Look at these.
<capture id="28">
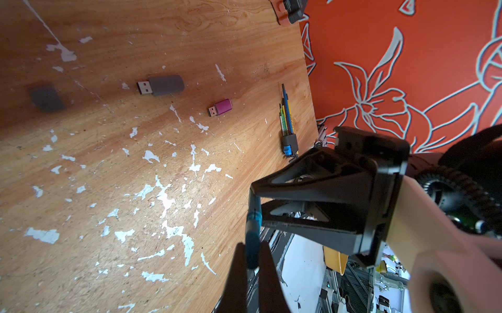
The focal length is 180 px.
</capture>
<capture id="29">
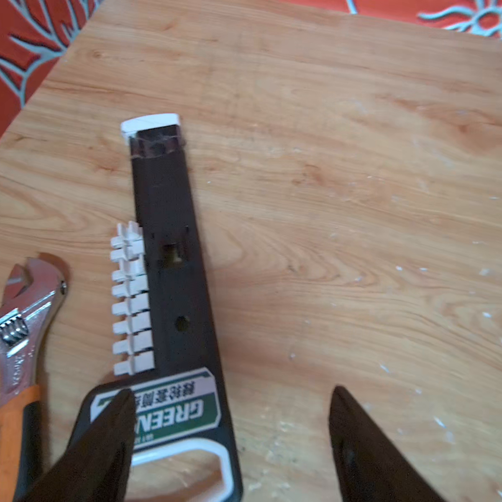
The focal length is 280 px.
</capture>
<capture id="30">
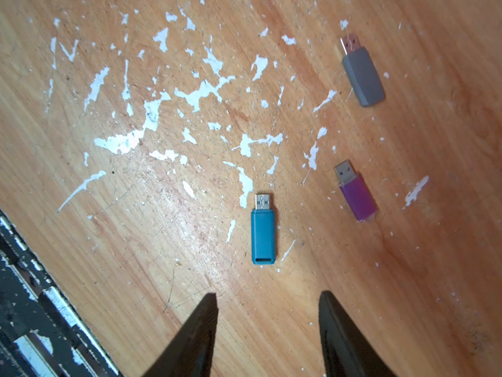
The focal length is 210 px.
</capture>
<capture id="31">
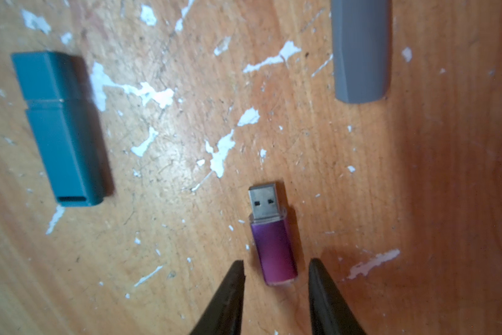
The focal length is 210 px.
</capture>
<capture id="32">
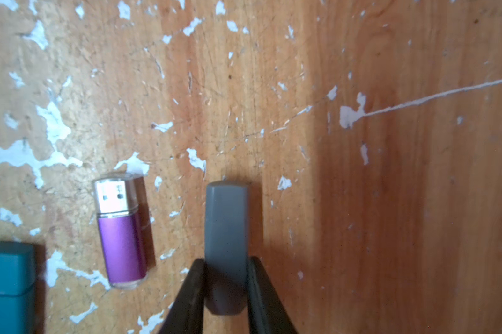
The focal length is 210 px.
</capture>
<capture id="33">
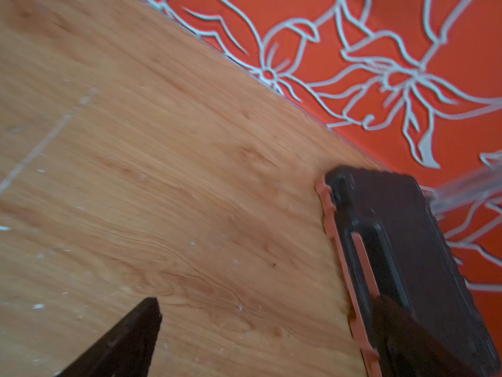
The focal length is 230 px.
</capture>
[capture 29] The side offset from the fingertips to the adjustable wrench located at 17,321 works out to 13.7 cm left.
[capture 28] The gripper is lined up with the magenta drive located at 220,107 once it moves 5.1 cm left and 2.3 cm up.
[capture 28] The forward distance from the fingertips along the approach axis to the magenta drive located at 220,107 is 20.5 cm.
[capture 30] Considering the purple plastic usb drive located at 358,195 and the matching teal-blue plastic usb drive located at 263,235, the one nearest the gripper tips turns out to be the matching teal-blue plastic usb drive.
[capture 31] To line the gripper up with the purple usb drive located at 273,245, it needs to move 0.3 cm left.
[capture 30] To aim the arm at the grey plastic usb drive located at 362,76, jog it 7.2 cm right and 8.4 cm up.
